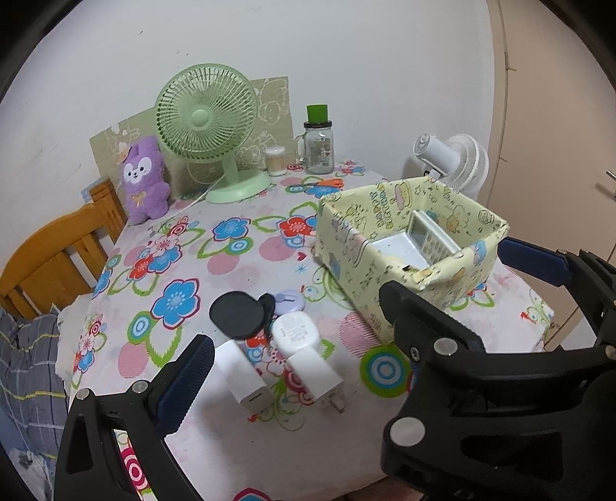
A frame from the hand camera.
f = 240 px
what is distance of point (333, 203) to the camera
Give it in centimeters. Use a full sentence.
The distance from the camera to point (333, 203) is 26.8 centimeters.
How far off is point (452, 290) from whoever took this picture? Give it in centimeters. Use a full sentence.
From where the picture was taken, point (452, 290) is about 20.4 centimeters away.
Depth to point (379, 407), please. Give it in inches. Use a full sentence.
The camera is separated from point (379, 407) by 7.1 inches.
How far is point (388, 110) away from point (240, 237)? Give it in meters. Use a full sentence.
The distance of point (388, 110) from point (240, 237) is about 0.683 meters.
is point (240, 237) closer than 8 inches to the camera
no
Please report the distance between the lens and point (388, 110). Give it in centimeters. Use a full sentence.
The range from the camera to point (388, 110) is 65.5 centimeters.
